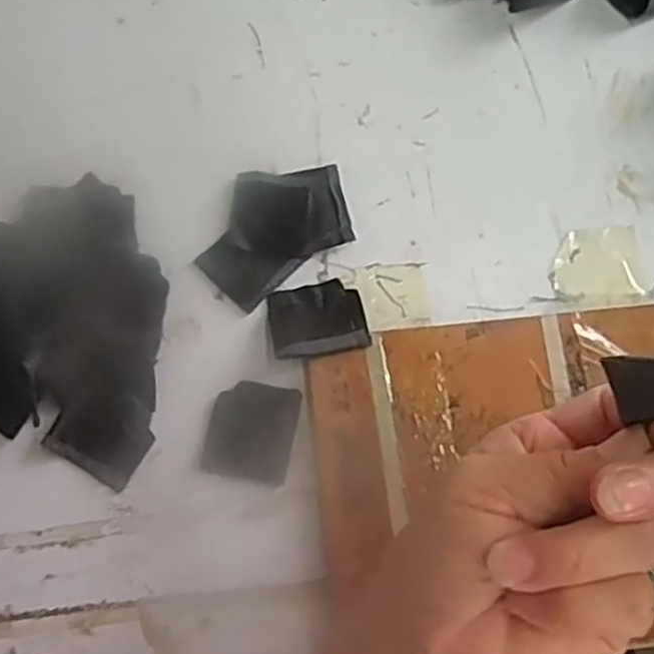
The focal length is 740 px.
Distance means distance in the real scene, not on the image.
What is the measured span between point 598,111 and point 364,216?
16.6 centimetres

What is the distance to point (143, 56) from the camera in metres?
0.49

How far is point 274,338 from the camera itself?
0.43 metres

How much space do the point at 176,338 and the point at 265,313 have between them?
0.179 feet

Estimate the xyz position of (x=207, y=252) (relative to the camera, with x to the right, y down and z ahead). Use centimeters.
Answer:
(-7.3, -4.4, 44.9)

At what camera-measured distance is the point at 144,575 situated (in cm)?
40.5

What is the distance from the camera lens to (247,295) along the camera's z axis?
1.451 feet

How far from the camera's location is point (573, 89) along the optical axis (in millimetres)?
480

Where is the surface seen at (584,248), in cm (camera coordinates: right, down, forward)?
(15.5, -4.7, 45.1)

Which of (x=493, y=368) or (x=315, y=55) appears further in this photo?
(x=315, y=55)

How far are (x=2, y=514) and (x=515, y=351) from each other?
0.30m

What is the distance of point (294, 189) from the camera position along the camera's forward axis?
17.80 inches

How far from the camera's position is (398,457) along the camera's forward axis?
406 millimetres

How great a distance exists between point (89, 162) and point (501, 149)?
0.843 ft

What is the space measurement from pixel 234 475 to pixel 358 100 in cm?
24.8

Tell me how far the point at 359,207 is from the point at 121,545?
0.24 m

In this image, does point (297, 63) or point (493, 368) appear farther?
point (297, 63)

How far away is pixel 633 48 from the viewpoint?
489mm

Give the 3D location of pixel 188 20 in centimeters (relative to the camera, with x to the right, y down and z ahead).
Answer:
(-9.2, -20.2, 49.6)

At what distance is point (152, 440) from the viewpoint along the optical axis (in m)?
0.42
